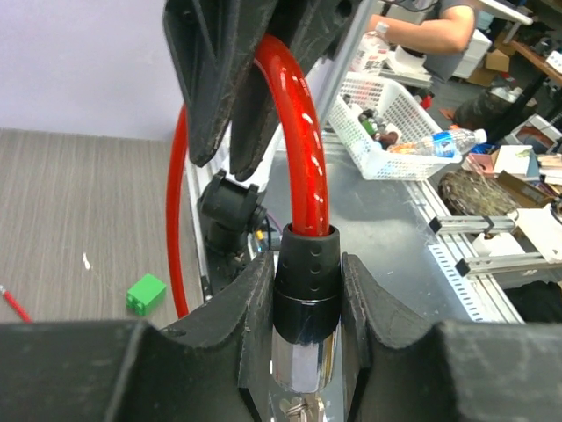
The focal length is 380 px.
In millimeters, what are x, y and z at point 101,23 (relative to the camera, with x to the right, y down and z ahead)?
(-284, -298, 623)

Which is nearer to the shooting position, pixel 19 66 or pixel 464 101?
pixel 19 66

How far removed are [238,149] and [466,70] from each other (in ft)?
13.72

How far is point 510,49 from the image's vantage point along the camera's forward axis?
332.0 cm

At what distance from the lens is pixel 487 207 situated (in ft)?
4.04

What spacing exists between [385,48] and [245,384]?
3.537ft

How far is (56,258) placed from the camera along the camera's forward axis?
541mm

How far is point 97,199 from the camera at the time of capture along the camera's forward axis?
628mm

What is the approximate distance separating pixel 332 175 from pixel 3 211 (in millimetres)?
587

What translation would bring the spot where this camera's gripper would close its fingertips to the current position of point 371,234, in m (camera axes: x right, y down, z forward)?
(0.174, 0.028, 0.601)

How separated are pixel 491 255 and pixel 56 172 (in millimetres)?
856

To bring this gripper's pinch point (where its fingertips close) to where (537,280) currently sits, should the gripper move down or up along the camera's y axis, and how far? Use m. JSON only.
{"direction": "down", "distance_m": 0.153}

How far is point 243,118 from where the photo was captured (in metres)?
0.16

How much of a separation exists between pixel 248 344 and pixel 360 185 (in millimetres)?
803

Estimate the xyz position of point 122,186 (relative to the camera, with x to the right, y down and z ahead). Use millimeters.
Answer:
(-265, -41, 661)

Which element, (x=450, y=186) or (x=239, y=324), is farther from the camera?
(x=450, y=186)

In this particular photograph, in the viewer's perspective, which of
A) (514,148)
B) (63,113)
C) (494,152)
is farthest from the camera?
(494,152)

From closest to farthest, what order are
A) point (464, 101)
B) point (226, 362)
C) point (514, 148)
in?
point (226, 362), point (514, 148), point (464, 101)

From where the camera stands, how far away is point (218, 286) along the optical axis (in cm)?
57.0

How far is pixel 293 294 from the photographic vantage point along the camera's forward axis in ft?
0.41

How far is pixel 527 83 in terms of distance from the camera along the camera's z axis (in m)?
3.13

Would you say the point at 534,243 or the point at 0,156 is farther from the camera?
the point at 534,243

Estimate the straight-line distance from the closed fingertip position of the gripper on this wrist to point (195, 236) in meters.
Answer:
0.50

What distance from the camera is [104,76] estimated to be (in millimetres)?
687

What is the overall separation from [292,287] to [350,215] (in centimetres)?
66.2

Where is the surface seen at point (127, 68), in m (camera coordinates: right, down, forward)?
(-0.267, -0.250, 0.685)

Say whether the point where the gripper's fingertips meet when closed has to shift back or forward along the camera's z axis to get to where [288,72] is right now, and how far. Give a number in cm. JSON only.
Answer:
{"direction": "back", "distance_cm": 2.3}
